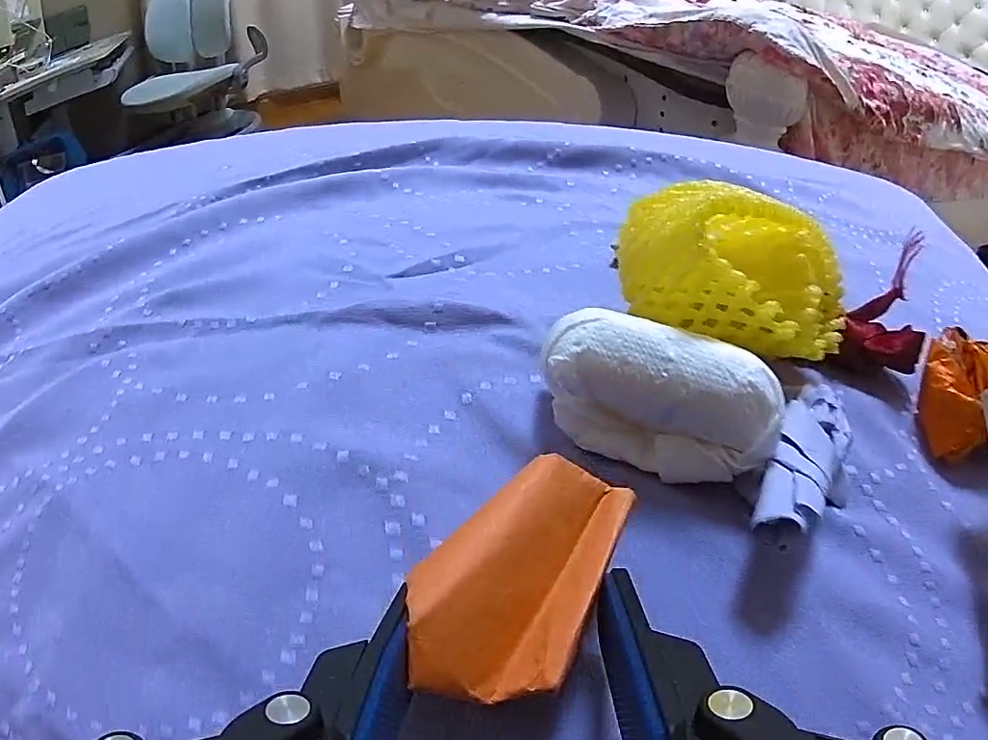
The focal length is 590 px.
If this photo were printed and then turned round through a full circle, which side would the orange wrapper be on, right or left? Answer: right
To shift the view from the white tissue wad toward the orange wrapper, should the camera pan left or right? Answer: right
